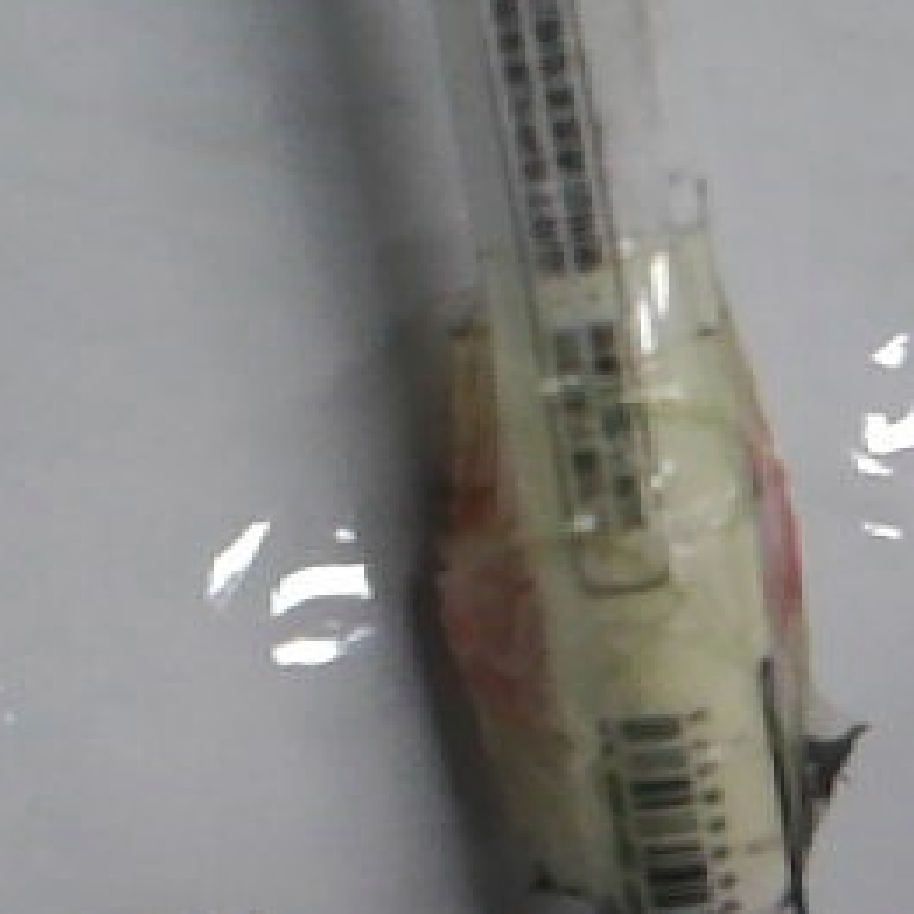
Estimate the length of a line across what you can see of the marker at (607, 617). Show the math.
True span: about 2.6 cm
Endpoints: (452, 654), (796, 574)
Apparent span = sqrt((796 - 452)^2 + (654 - 574)^2) = 353 px
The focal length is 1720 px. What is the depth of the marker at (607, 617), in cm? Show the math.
Depth = focal length * true span / apparent span = 1720 * 2.6 / 353 = 12.7 cm
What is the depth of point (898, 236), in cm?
15.3
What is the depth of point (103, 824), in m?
0.13
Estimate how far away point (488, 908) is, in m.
0.14
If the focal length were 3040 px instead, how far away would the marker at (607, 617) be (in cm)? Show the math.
Depth = focal length * true span / apparent span = 3040 * 2.6 / 353 = 22.4 cm
